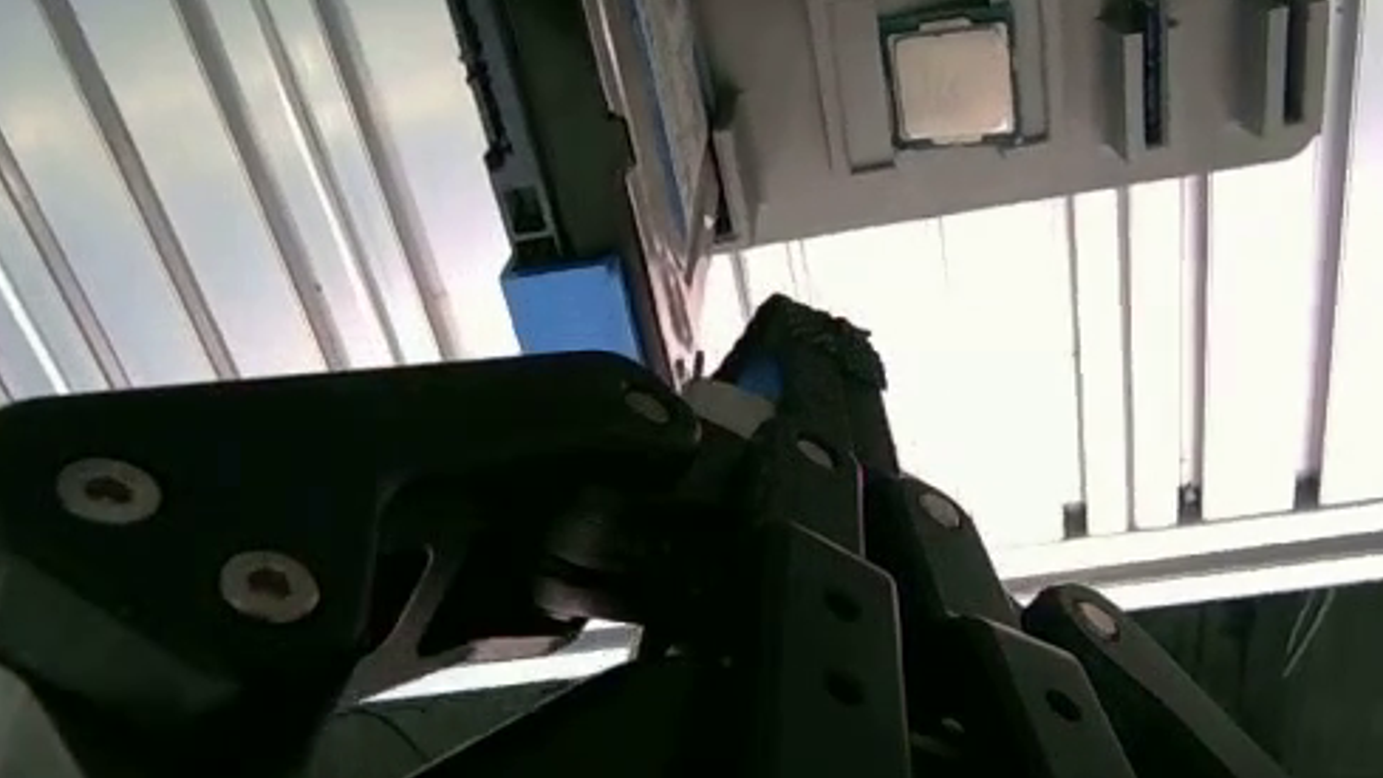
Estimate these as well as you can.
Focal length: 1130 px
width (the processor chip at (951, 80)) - 32 mm
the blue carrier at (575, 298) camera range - 188 mm
